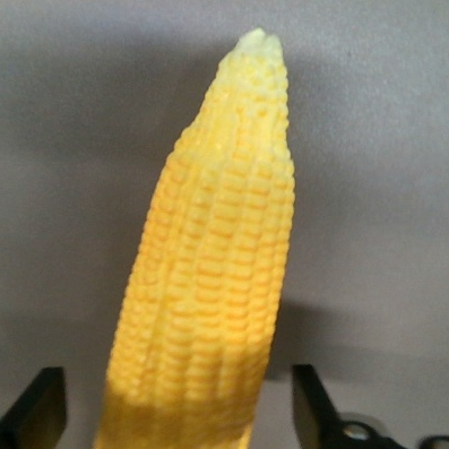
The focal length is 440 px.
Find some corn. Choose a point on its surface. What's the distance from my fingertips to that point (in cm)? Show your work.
Where the fingertips would meet: at (179, 377), depth ≈ 16.4 cm
Corn: at (189, 354), depth ≈ 11.6 cm
Forward = object depth − fingertip depth = 11.6 − 16.4 = -4.8 cm
Right of the fingertips ≈ 0.6 cm
Down from the fingertips ≈ -2.3 cm
Distance = √(forward² + right² + down²) = √((-4.8)² + 0.6² + (-2.3)²) = 5.4 cm
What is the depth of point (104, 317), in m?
0.163
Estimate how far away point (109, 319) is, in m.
0.163
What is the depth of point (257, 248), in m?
0.116
